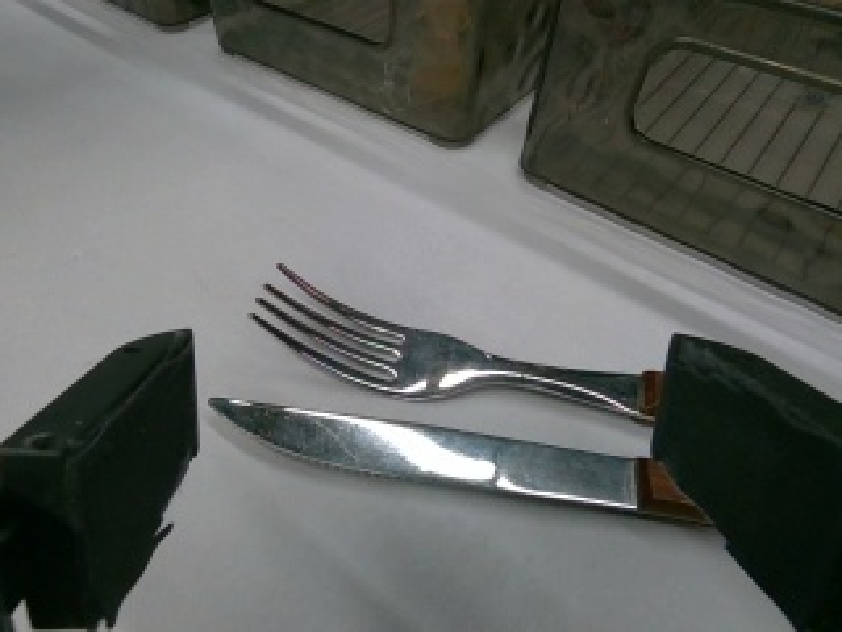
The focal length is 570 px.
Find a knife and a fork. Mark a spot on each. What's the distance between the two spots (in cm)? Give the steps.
Knife: pixel (419, 454), depth ≈ 14.3 cm
Fork: pixel (411, 362), depth ≈ 16.2 cm
Offset in the image plane ≈ 2.2 cm
Depth offset = 16.2 - 14.3 = 1.9 cm
Total distance = √(offset in the image plane² + depth offset²) = √(2.2² + 1.9²) = 2.9 cm
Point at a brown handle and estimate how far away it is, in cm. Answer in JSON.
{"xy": [664, 504], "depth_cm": 12.9}
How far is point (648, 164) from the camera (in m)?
0.180
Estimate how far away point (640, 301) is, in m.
0.176
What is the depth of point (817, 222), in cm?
15.7
